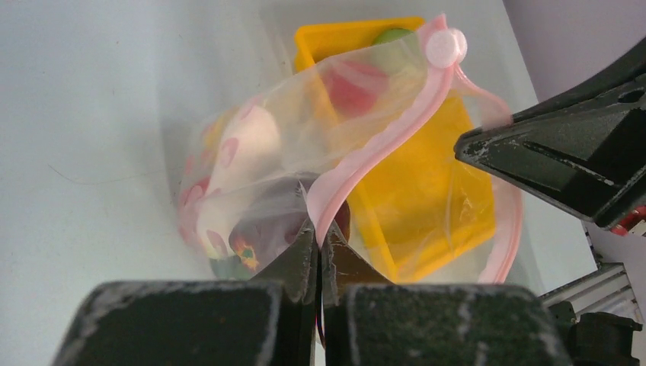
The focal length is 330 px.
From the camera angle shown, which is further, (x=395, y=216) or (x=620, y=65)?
(x=395, y=216)

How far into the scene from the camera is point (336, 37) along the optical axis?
1.602 feet

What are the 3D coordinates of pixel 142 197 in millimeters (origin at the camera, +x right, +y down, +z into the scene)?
(-212, 16, 376)

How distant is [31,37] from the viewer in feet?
1.220

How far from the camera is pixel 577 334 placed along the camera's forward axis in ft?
1.546

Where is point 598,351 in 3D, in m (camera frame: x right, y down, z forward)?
(0.367, 0.225, 0.437)

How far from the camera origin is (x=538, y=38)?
2.513 ft

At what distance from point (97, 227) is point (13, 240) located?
70 millimetres

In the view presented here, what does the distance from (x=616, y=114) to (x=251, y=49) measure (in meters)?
0.437

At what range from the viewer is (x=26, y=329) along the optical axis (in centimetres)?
31.1

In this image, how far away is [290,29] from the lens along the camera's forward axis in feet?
1.689

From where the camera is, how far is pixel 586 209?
17.9 cm

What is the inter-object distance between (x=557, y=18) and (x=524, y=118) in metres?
0.760

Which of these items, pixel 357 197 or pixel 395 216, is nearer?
pixel 357 197

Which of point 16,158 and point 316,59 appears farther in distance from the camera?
point 316,59

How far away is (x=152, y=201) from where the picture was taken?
37.9 centimetres

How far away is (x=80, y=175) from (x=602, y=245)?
0.964 m
